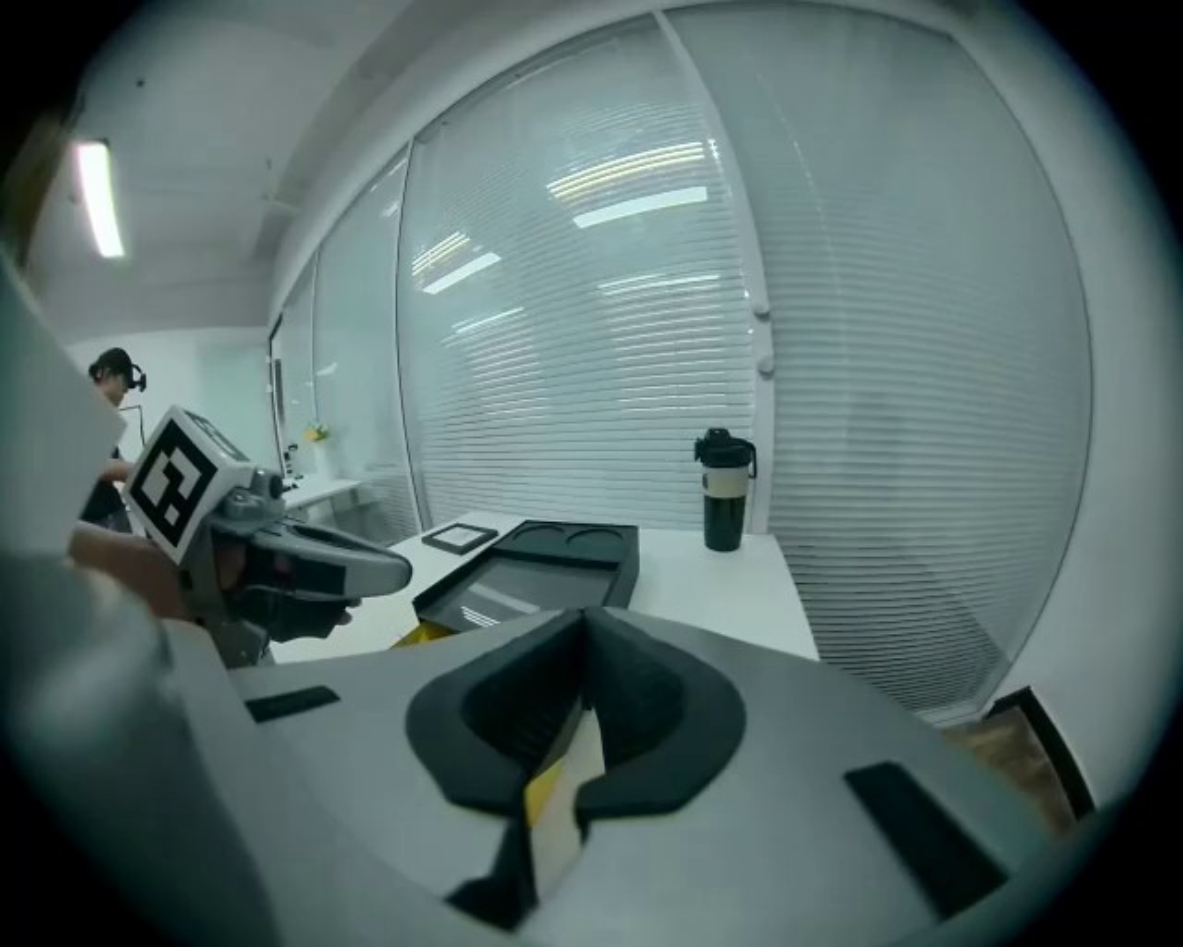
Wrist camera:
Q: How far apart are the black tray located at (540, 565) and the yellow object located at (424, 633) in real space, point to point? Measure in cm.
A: 16.3 cm
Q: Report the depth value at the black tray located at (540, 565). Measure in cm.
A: 35.6 cm
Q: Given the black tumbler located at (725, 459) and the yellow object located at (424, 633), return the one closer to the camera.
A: the yellow object
